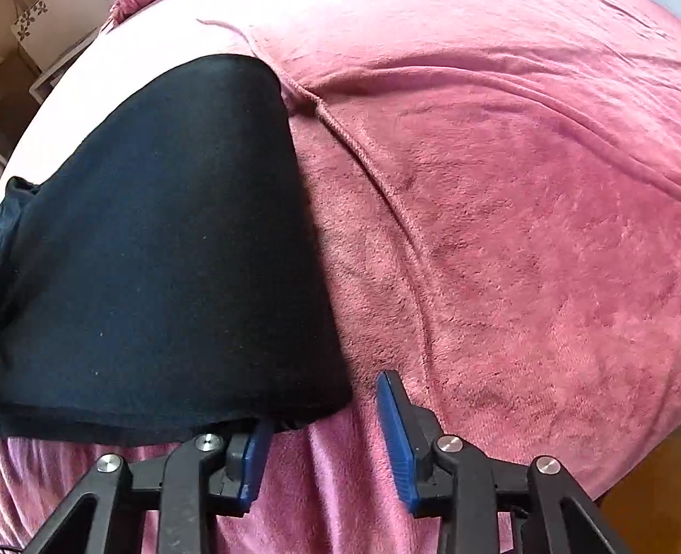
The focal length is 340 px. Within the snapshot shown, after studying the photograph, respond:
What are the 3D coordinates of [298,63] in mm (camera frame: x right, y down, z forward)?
(-23, -124, 166)

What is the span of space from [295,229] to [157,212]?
0.049 meters

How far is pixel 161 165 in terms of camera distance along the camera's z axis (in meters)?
0.110

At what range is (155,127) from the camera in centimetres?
11.6

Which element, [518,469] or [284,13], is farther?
[284,13]

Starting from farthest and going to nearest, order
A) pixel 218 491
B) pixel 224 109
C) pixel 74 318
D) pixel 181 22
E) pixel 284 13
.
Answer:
pixel 181 22
pixel 284 13
pixel 224 109
pixel 74 318
pixel 218 491

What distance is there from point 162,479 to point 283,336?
0.053 meters

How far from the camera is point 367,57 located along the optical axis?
0.156m

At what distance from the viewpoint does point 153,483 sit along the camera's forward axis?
0.062 meters

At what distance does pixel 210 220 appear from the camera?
99mm

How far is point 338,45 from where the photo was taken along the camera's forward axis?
16.7 cm

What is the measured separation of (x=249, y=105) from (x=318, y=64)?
67 mm

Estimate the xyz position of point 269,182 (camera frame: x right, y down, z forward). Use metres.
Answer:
(-0.025, -0.034, 0.114)

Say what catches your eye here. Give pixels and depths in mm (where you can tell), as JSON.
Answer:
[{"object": "pink fleece blanket", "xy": [520, 213]}, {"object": "pants", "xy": [154, 258], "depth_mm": 96}]

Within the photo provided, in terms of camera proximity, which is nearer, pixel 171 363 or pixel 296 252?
pixel 171 363

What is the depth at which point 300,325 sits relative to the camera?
0.101 m

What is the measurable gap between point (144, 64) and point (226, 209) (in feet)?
0.919

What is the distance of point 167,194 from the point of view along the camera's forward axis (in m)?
0.104
